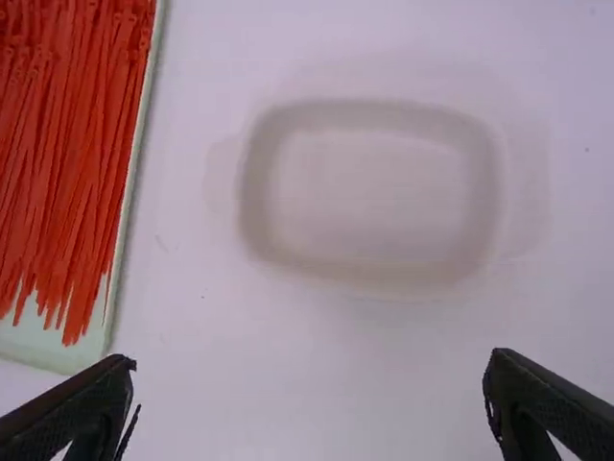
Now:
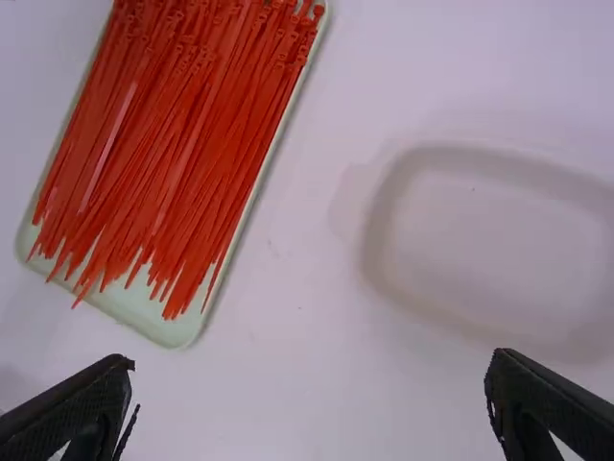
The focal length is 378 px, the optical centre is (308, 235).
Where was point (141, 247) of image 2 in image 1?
[21, 278]
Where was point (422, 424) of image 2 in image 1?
[342, 374]
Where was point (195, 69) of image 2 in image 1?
[33, 73]
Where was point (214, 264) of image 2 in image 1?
[105, 274]
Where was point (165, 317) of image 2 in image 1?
[66, 343]
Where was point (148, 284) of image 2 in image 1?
[39, 314]
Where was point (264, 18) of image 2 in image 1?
[95, 4]
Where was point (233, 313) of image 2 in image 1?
[137, 319]
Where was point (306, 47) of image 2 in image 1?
[148, 29]
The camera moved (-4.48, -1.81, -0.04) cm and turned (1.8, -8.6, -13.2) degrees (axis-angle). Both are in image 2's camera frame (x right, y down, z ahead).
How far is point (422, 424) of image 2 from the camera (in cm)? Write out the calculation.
Match in image 1: (342, 374)
Lens distortion: small
Corrected for the turn = (342, 374) rotated by (-1.8, 8.6, 13.2) degrees = (365, 401)
Shift in x = 365 - 422 = -57 px
Pixels from centre = 365 - 308 = 57 px
Depth = (focal length × move right - pixels from centre × move ahead) / shift = (378 × (-4.48) - 57 × (-0.04)) / (-57) = (-1693.44 - (-2.28)) / (-57) = -1691.16 / (-57) = 29.7 cm
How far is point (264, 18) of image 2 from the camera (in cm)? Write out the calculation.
Match in image 1: (95, 4)
Lens distortion: small
Corrected for the turn = (95, 4) rotated by (-1.8, 8.6, 13.2) degrees = (218, 0)
Shift in x = 218 - 264 = -46 px
Pixels from centre = 218 - 308 = -90 px
Depth = (focal length × move right - pixels from centre × move ahead) / shift = (378 × (-4.48) - (-90) × (-0.04)) / (-46) = (-1693.44 - 3.6) / (-46) = -1697.04 / (-46) = 36.9 cm
